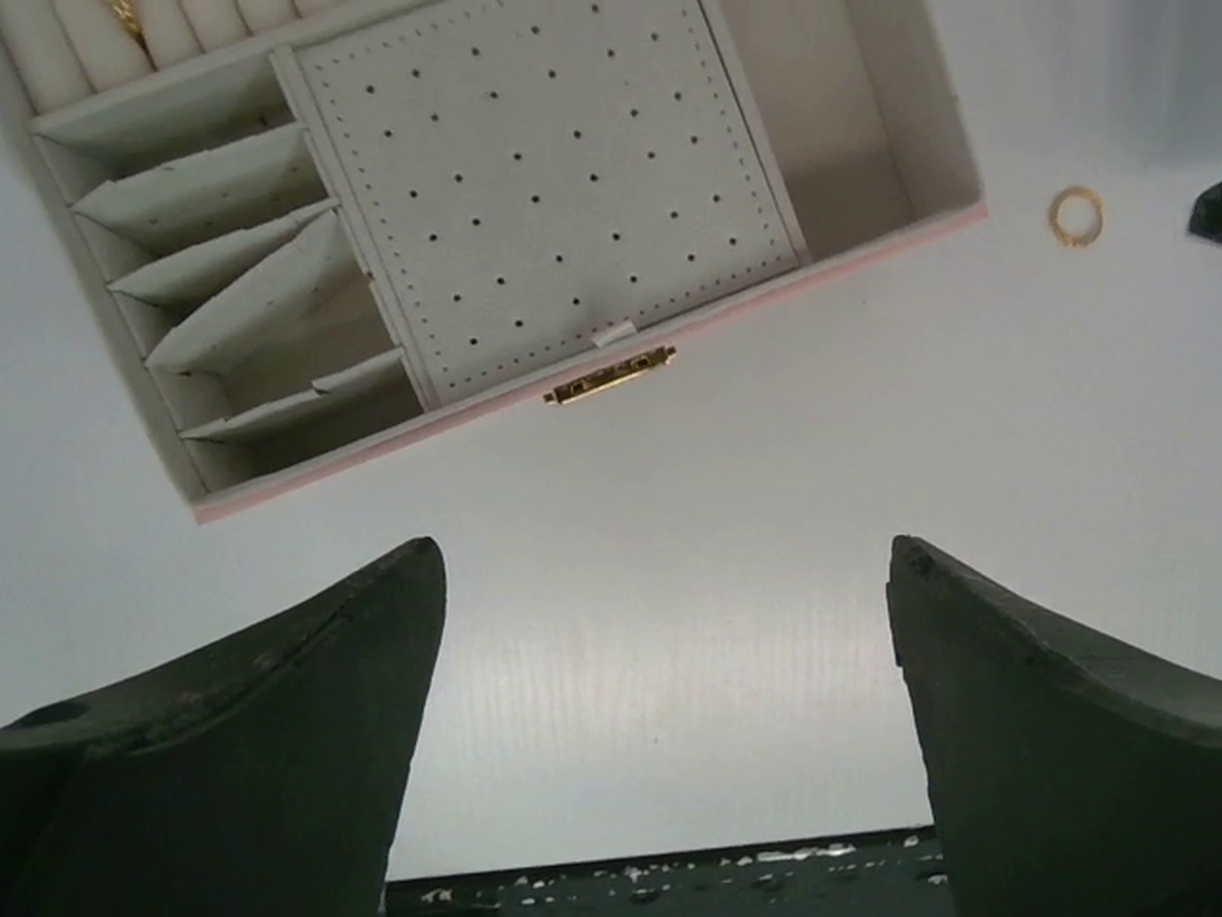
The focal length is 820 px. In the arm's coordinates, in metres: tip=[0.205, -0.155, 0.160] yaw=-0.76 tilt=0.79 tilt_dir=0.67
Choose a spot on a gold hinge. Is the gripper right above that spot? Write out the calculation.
Gold hinge: pixel (625, 371)
Where the gripper would land: (612, 470)
Error right in the picture ≈ -0.001 m
Error up in the picture ≈ 0.035 m
Picture right, in the arm's axes = (cos(yaw), sin(yaw)) = (cos(-0.76), sin(-0.76)) = (0.725, -0.689)
Picture up, in the arm's axes = (-sin(yaw), cos(yaw)) = (0.689, 0.725)
Move = error right × picture right + error up × picture up = -0.001 × (0.725, -0.689) + 0.035 × (0.689, 0.725) = (0.023, 0.026) m
New position = tip + move = (0.205, -0.155) + (0.023, 0.026) = (0.228, -0.129) m
Length of the move = √(0.023² + 0.026²) = 0.035 m
Lined up (within 0.02 m)? 0.035 ≥ 0.02, so no
